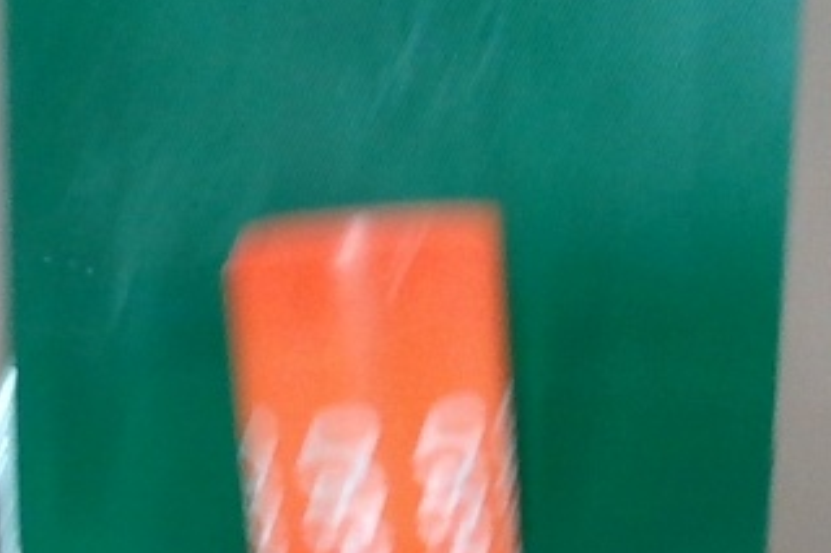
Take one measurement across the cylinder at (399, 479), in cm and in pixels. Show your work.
True span ≈ 4.9 cm
Edge pixels: (244, 490), (514, 472)
Span in pixels = sqrt((514 - 244)^2 + (490 - 472)^2) = 271 px
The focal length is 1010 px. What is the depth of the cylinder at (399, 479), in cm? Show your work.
Distance = focal length * true span / span in pixels = 1010 * 4.9 / 271 = 18.3 cm
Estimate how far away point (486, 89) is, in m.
0.183
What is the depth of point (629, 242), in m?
0.187
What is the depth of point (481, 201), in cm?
18.6
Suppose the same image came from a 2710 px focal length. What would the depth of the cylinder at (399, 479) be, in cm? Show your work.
Distance = focal length * true span / span in pixels = 2710 * 4.9 / 271 = 49.0 cm
